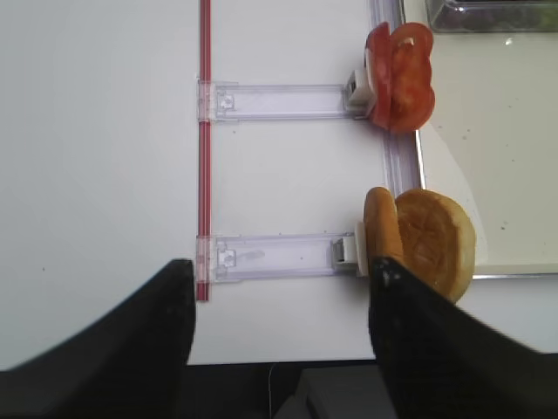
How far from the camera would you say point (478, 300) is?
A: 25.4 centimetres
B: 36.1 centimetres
B: 36.1 centimetres
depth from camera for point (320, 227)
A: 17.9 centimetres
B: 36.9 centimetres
B: 36.9 centimetres
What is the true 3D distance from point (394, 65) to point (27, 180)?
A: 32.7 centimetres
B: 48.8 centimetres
A: 32.7 centimetres
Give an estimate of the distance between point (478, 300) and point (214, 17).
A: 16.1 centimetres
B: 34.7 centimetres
B: 34.7 centimetres
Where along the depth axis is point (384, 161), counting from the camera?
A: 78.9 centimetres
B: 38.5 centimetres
B: 38.5 centimetres
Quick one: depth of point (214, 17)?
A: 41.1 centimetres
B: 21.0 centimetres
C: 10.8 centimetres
A: 41.1 centimetres
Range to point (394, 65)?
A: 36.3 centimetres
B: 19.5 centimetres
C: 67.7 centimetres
A: 36.3 centimetres
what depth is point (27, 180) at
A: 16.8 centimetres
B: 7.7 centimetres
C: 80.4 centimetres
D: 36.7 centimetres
D: 36.7 centimetres
